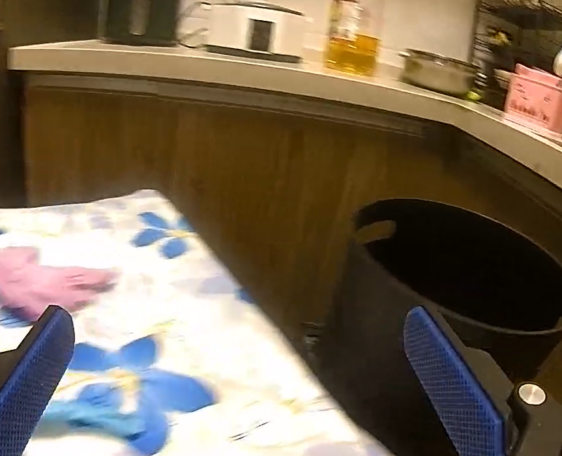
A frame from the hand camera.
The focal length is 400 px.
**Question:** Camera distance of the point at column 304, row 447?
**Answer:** 8.5 inches.

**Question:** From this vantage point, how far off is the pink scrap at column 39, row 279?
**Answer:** Roughly 9.5 inches.

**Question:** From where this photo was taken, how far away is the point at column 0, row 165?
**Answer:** I'd estimate 28.2 inches.

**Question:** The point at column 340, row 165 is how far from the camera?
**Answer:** Roughly 33.5 inches from the viewpoint.

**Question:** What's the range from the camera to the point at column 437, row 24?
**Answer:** It's 48.1 inches away.

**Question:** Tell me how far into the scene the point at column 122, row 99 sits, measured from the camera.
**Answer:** It's roughly 29.5 inches from the lens.

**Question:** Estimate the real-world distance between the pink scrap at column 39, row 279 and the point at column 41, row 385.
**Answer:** About 7.5 inches.

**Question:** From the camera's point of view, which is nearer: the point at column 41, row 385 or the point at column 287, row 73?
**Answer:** The point at column 41, row 385, by the look of it.

